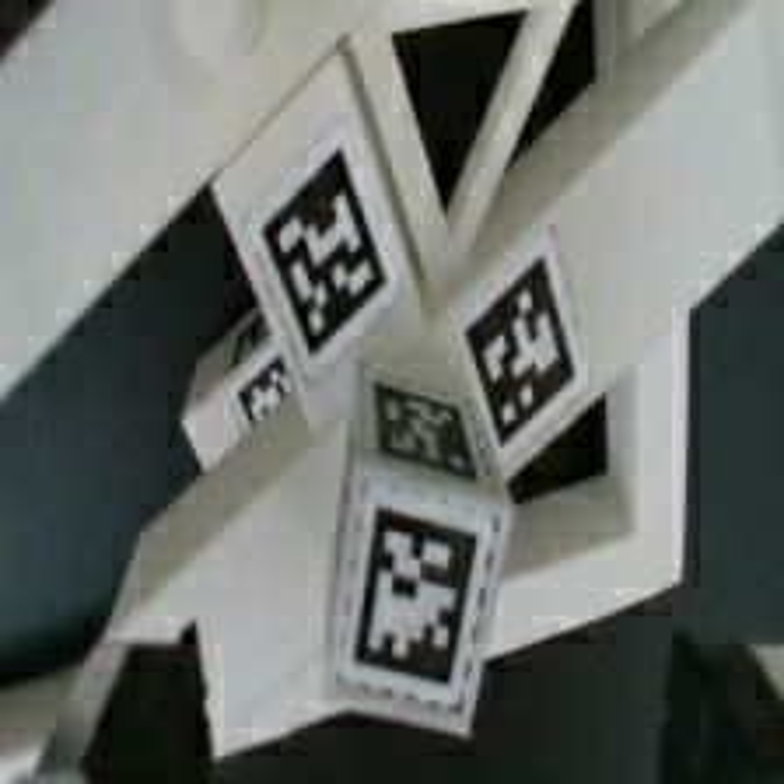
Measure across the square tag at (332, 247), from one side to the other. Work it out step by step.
Physical size ≈ 2.6 cm
Edge pixels: (263, 271), (382, 231)
Size in the image = √((382 - 263)² + (271 - 231)²) = 126 px
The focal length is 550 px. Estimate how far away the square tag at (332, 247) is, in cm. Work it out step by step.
Depth = focal length × physical size / size in the image = 550 × 2.6 / 126 = 11.3 cm
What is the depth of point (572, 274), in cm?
12.5
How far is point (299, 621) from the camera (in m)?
0.138
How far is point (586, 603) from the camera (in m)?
0.231
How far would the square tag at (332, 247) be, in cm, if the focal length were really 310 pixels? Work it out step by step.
Depth = focal length × physical size / size in the image = 310 × 2.6 / 126 = 6.4 cm
